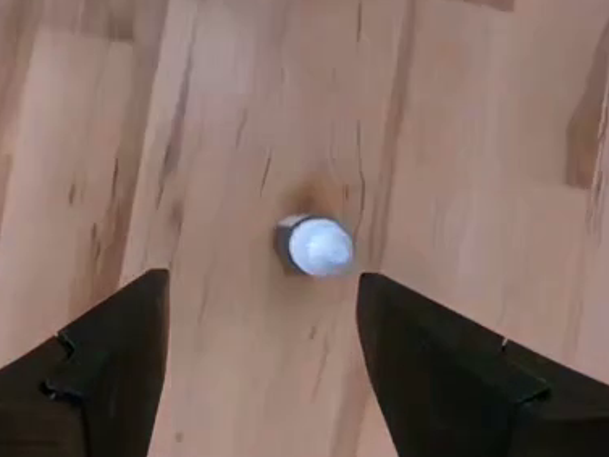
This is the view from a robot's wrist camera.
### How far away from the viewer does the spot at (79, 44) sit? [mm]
174 mm

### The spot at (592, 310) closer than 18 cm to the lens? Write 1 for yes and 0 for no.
0

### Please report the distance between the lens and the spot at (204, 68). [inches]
7 in

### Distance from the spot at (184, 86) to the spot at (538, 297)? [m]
0.16 m

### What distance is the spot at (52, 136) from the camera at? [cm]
17 cm

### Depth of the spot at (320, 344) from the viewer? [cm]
20 cm

